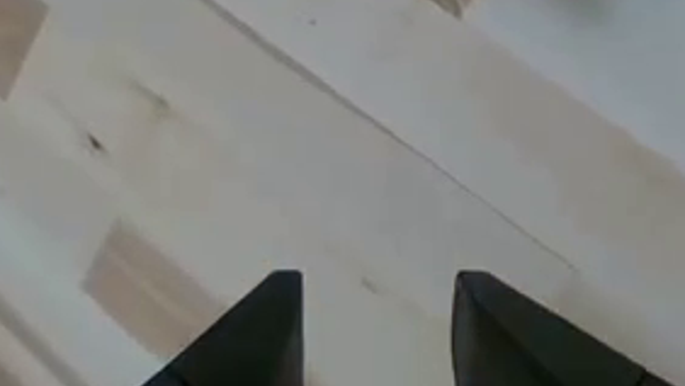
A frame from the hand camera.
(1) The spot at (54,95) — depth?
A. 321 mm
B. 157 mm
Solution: A
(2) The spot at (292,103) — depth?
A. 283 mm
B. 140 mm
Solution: A
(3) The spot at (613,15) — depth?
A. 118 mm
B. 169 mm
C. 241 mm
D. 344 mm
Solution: C
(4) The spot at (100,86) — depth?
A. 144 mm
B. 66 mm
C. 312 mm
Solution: C
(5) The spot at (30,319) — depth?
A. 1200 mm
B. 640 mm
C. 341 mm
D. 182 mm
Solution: C
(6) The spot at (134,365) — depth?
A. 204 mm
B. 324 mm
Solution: B
